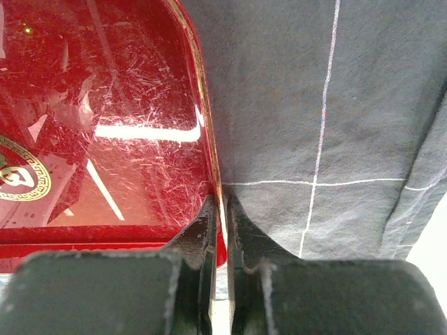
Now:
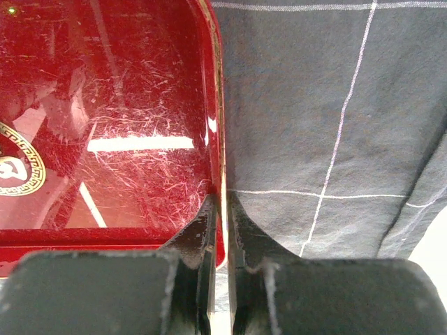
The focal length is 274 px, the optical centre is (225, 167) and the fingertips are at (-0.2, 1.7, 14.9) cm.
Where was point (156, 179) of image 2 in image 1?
[156, 182]
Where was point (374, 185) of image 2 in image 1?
[367, 170]
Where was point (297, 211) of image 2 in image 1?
[292, 200]
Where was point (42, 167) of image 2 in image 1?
[46, 174]
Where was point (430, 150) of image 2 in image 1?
[425, 130]
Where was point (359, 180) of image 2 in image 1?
[351, 165]
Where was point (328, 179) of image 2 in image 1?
[318, 166]
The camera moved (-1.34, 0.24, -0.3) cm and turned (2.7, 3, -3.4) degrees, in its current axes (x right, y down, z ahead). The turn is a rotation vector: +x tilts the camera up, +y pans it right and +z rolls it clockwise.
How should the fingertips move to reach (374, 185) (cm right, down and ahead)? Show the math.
In image 1: (367, 170)
Lens distortion: small
Without the rotation = (367, 170) rotated by (-2.7, -3, 3.4) degrees = (349, 191)
Disparity in x = 349 - 374 = -25 px
Pixels from centre = 349 - 225 = 124 px
Depth = (focal length · move right - pixels from centre · move ahead) / disparity = (274 · (-1.34) - 124 · (-0.3)) / (-25) = (-367.16 - (-37.2)) / (-25) = -329.96 / (-25) = 13.2 cm
Right of the camera = (x - centre x) · depth / focal length = (374 - 225) · 13.2 / 274 = 7.2 cm
Down from the camera = (y - centre y) · depth / focal length = (185 - 167) · 13.2 / 274 = 0.9 cm
Offset = (right, down, depth) - fingertips = (7.2, 0.9, 13.2) - (-0.2, 1.7, 14.9) = (7.4, -0.8, -1.7) cm
Between the fingers? no
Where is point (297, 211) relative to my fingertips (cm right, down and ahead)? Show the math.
In image 1: (292, 200)
Lens distortion: small
Without the rotation = (292, 200) rotated by (-2.7, -3, 3.4) degrees = (275, 216)
Disparity in x = 275 - 297 = -22 px
Pixels from centre = 275 - 225 = 50 px
Depth = (focal length · move right - pixels from centre · move ahead) / disparity = (274 · (-1.34) - 50 · (-0.3)) / (-22) = (-367.16 - (-15)) / (-22) = -352.16 / (-22) = 16.0 cm
Right of the camera = (x - centre x) · depth / focal length = (297 - 225) · 16.0 / 274 = 4.2 cm
Down from the camera = (y - centre y) · depth / focal length = (211 - 167) · 16.0 / 274 = 2.6 cm
Offset = (right, down, depth) - fingertips = (4.2, 2.6, 16.0) - (-0.2, 1.7, 14.9) = (4.4, 0.9, 1.1) cm
Between the fingers? maybe
